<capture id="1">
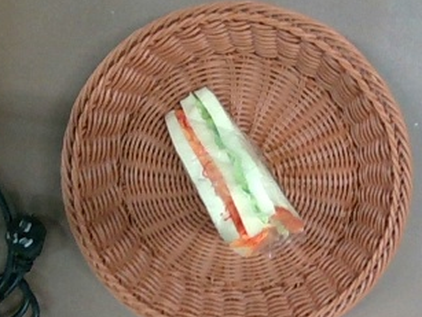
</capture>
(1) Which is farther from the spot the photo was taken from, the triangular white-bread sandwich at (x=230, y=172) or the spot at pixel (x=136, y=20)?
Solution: the spot at pixel (x=136, y=20)
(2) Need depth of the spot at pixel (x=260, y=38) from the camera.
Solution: 446 millimetres
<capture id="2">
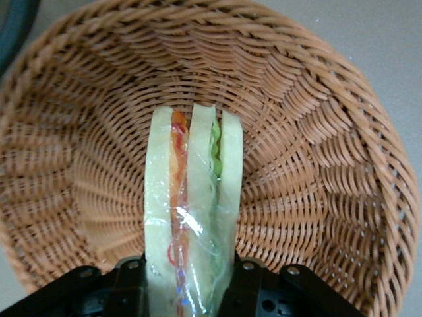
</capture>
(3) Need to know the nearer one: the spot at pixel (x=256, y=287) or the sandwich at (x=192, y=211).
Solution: the spot at pixel (x=256, y=287)
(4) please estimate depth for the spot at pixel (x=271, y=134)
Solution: 182 millimetres
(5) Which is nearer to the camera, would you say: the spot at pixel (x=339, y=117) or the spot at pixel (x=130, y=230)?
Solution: the spot at pixel (x=339, y=117)
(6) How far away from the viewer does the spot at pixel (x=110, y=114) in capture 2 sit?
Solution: 206 millimetres
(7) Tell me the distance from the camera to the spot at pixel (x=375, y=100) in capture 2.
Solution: 129 millimetres
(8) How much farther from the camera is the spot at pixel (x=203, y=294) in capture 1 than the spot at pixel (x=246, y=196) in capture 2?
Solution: 301 millimetres
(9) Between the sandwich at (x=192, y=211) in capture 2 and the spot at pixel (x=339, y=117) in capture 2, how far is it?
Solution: 95 millimetres
